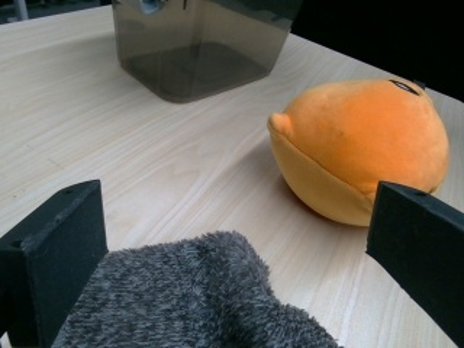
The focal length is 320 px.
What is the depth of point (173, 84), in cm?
33.9
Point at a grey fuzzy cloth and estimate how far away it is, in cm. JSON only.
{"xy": [206, 297], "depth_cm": 18.5}
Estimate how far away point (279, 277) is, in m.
0.220
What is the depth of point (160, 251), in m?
0.196
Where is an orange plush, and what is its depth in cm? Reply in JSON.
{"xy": [366, 145], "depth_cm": 21.0}
